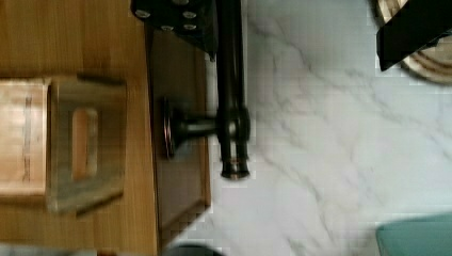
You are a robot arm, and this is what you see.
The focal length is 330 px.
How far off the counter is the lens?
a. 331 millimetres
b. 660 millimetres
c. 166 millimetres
a
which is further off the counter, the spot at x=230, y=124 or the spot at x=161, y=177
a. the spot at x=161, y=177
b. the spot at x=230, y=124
a
